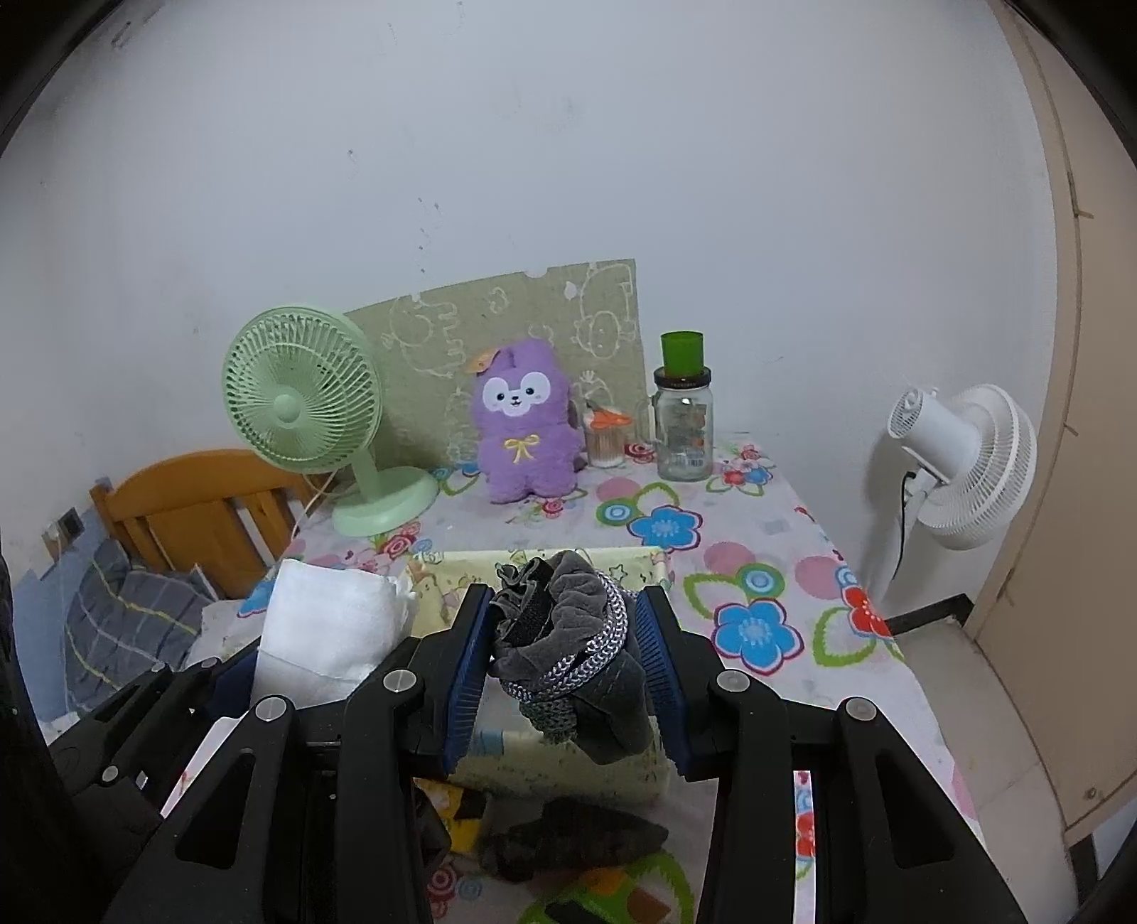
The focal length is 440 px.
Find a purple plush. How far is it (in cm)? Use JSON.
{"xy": [531, 447], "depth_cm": 53.9}
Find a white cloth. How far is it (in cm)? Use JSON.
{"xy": [333, 623], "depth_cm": 11.1}
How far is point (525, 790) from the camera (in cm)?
21.8
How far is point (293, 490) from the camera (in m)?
0.716
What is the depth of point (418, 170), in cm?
46.9
